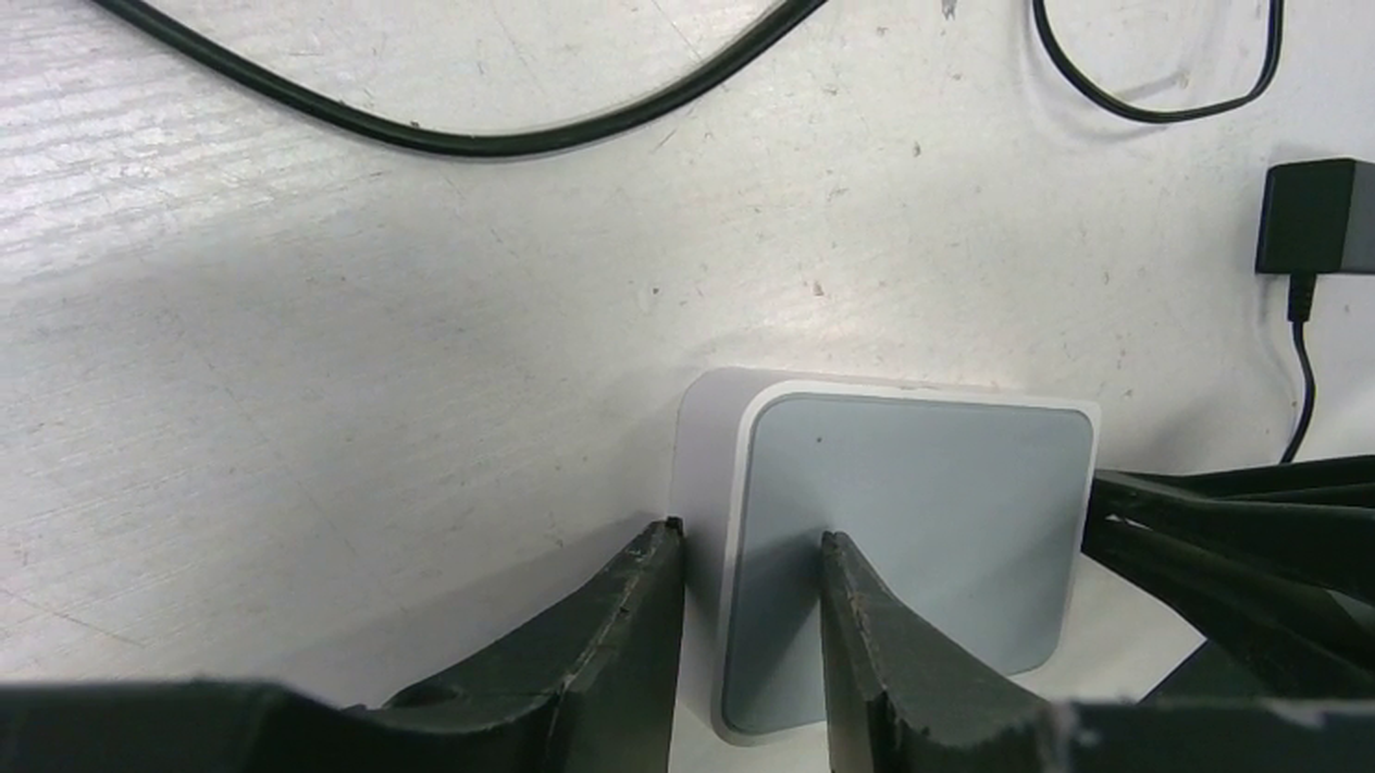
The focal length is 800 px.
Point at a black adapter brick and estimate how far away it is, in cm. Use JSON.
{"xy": [1337, 202], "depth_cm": 24.4}
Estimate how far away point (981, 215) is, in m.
0.188
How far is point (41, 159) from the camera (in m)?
0.097
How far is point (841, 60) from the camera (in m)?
0.159
